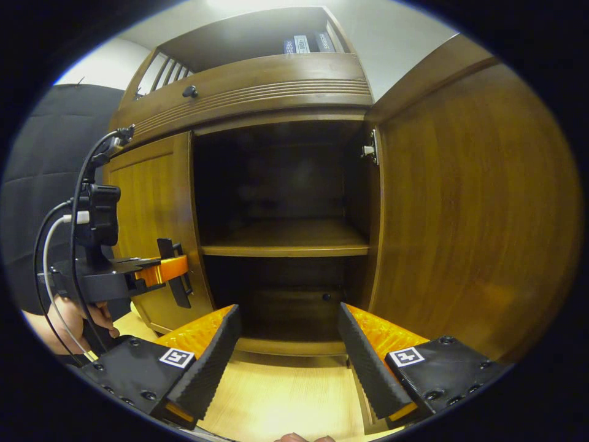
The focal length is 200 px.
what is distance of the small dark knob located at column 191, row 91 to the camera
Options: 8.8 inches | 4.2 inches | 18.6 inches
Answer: 8.8 inches
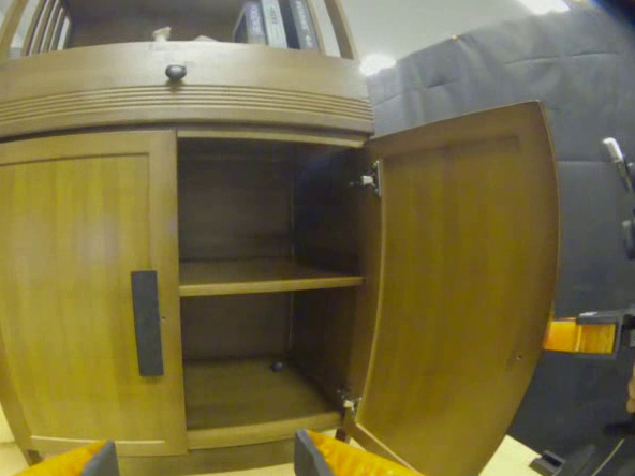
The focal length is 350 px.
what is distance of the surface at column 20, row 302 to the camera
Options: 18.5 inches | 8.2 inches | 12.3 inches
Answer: 12.3 inches
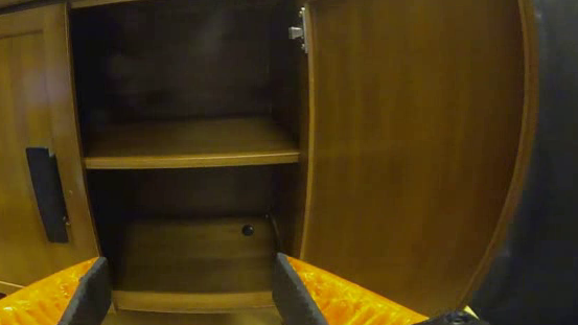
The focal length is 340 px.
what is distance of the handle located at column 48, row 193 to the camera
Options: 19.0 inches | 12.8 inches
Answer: 12.8 inches
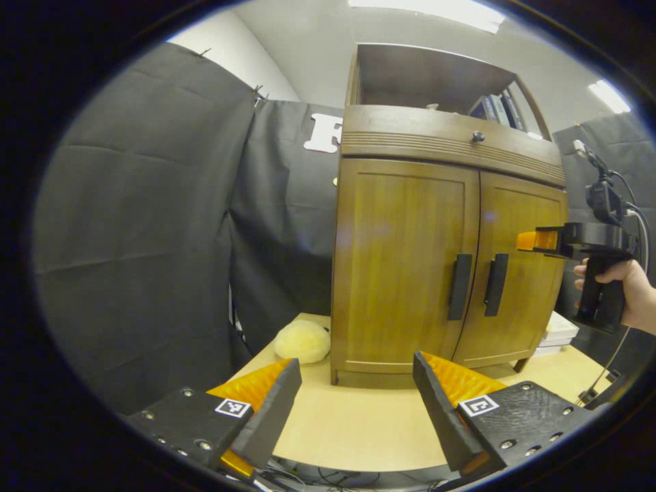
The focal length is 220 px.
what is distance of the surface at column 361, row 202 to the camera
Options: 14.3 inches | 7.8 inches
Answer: 14.3 inches
